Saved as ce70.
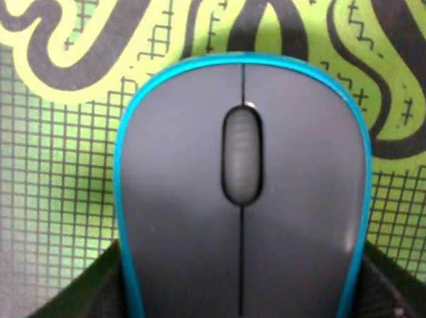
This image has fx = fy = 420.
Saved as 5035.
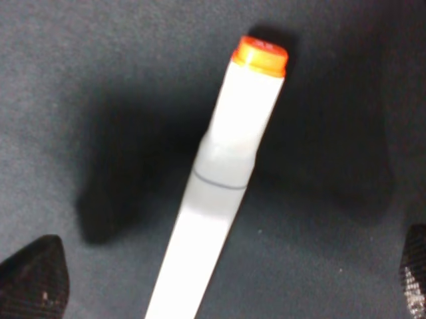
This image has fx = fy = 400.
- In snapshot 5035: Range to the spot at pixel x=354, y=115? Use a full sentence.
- From where the picture was taken, the spot at pixel x=354, y=115 is about 110 mm away.
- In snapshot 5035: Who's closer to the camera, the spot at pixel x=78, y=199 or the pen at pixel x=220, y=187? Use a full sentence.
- Between the pen at pixel x=220, y=187 and the spot at pixel x=78, y=199, the nearer to the camera turns out to be the pen at pixel x=220, y=187.
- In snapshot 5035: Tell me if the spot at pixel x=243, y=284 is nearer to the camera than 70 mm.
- no
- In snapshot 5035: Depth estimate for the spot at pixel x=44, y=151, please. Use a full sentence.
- The spot at pixel x=44, y=151 appears at a camera distance of 119 mm.
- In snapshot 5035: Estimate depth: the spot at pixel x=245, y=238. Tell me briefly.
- The depth of the spot at pixel x=245, y=238 is 131 mm.
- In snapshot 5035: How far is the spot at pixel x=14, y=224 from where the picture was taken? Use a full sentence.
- The spot at pixel x=14, y=224 appears at a camera distance of 131 mm.
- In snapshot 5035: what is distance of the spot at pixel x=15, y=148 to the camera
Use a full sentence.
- The camera is separated from the spot at pixel x=15, y=148 by 119 mm.
